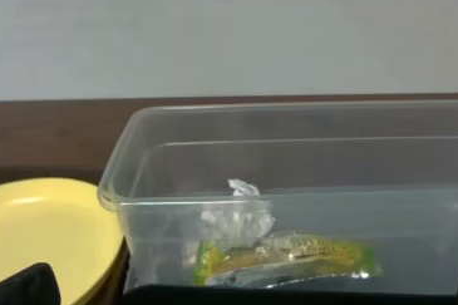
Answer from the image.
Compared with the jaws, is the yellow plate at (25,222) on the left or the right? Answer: Left
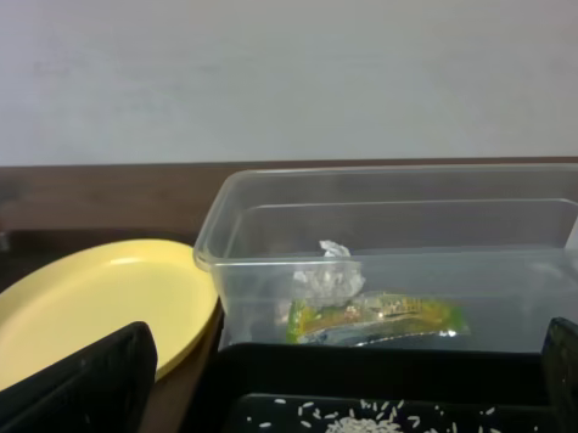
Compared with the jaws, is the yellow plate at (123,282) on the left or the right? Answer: Left
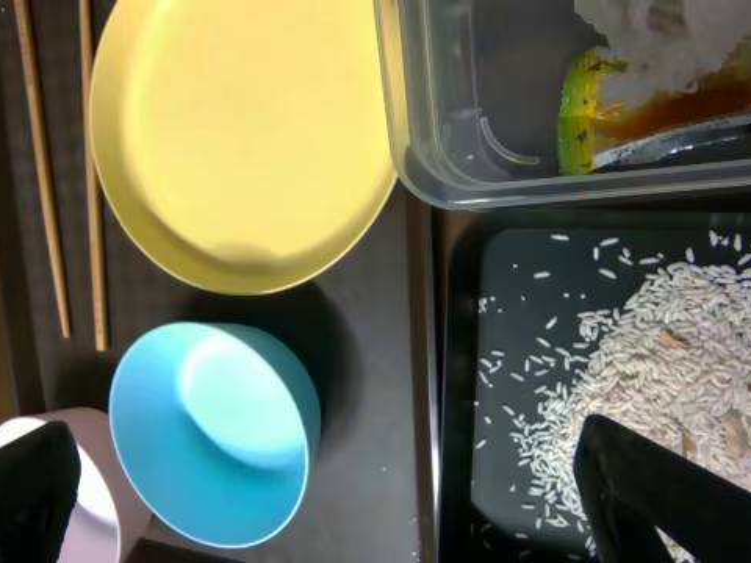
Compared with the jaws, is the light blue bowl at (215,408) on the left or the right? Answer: Left
